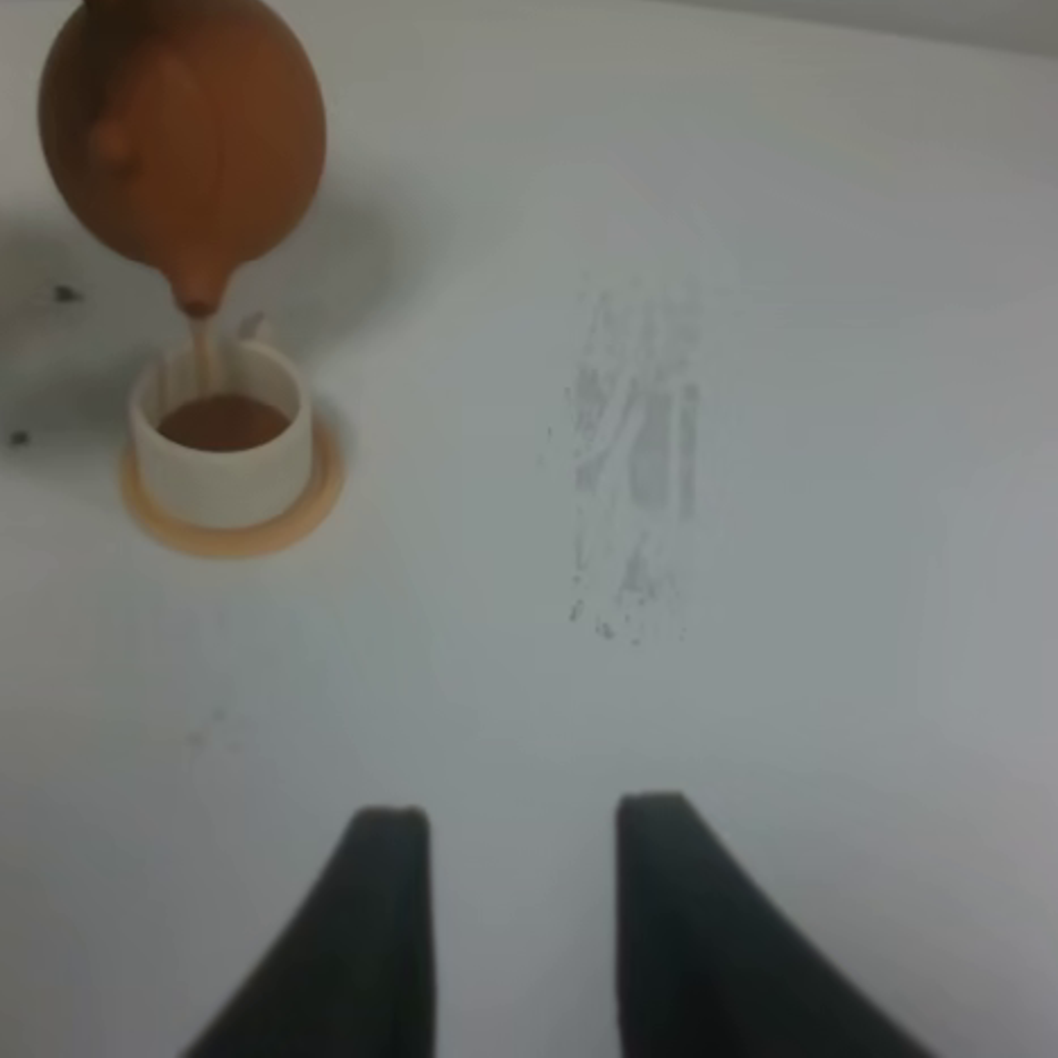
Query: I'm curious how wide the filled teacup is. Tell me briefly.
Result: About 56 mm, judging by the image.
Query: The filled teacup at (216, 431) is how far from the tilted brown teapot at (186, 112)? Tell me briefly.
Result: Best guess: 125 mm.
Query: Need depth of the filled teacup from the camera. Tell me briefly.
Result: 454 mm from the camera.
